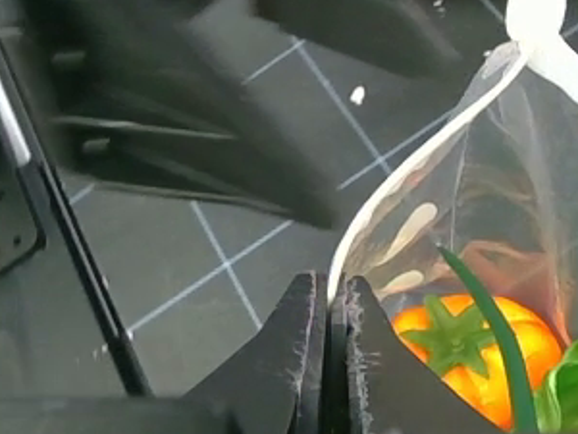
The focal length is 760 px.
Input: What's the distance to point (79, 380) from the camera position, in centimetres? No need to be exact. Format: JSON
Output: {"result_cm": 44}
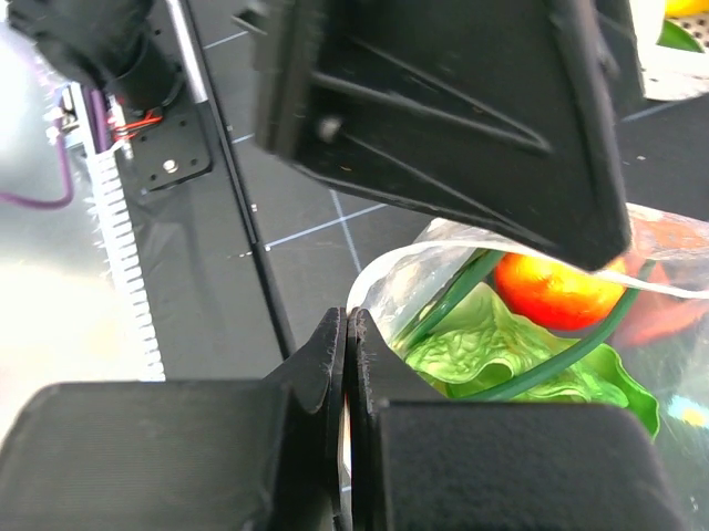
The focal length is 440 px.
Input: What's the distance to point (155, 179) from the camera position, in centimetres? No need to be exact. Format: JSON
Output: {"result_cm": 39}
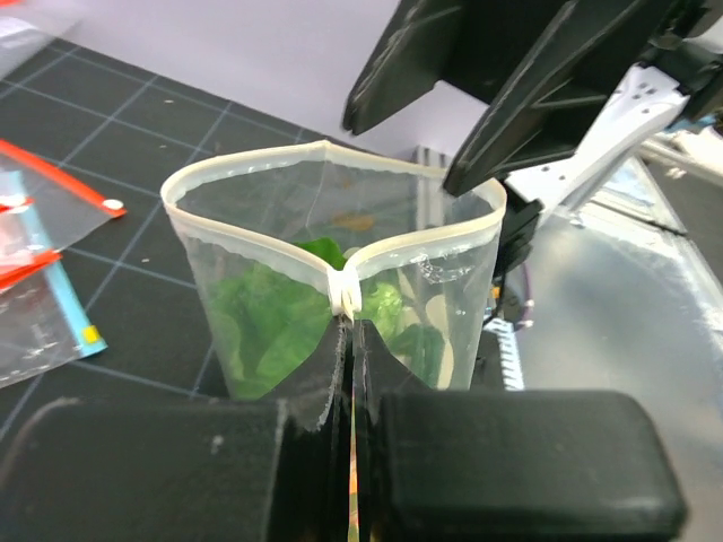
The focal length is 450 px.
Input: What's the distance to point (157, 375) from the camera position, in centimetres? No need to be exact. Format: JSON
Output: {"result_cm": 35}
